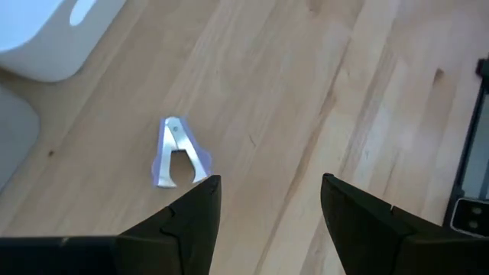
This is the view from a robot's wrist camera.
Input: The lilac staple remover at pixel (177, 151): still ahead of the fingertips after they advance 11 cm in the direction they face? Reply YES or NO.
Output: NO.
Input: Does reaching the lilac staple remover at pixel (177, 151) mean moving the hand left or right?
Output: For alignment with the lilac staple remover at pixel (177, 151), the direction of travel is left.
